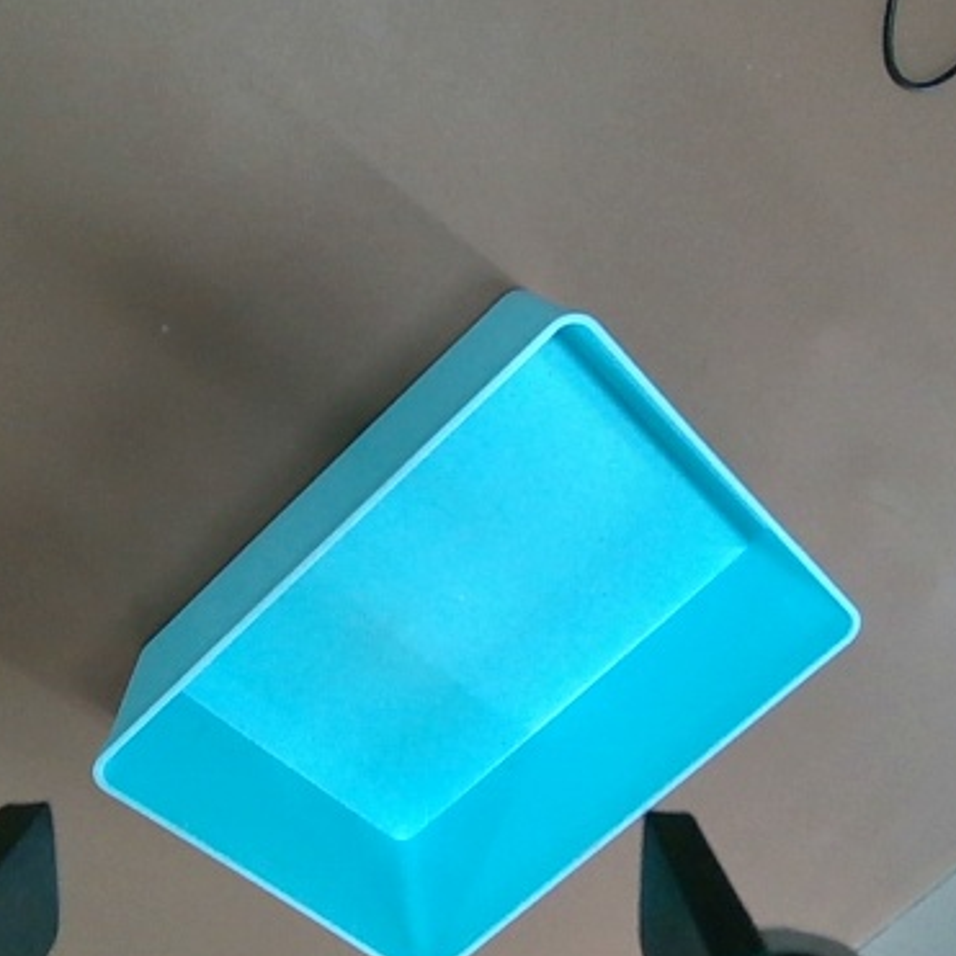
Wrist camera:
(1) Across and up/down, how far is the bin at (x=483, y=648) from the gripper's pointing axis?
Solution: right: 5.0 cm and down: 9.5 cm
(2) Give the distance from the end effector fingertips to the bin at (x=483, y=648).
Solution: 43.8 cm
